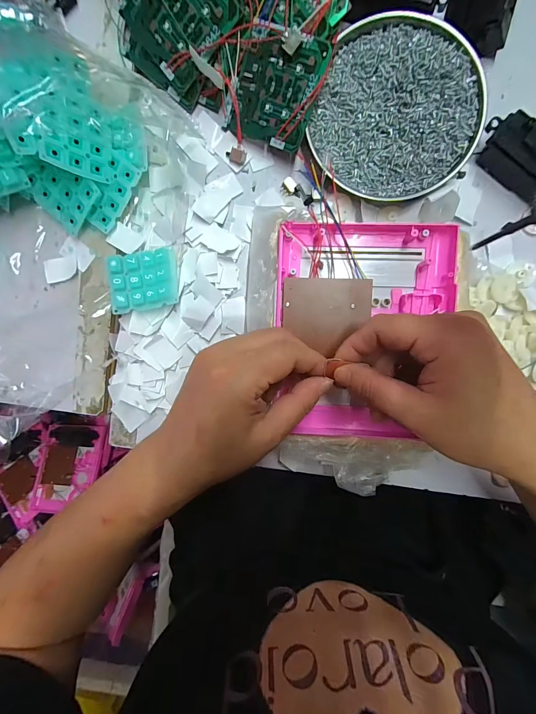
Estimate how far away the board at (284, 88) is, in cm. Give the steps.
Edges: (315, 38), (276, 148)
True span: about 9.1 cm
Apparent span = sqrt((315 - 276)^2 + (148 - 38)^2) = 117 px
Focal length: about 330 px
Depth = focal length * true span / apparent span = 330 * 9.1 / 117 = 25.7 cm
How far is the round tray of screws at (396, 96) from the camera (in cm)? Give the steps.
Edges: (396, 11), (396, 203)
True span: about 15.3 cm
Apparent span = 203 - 11 = 192 px
Depth = focal length * true span / apparent span = 330 * 15.3 / 192 = 26.3 cm
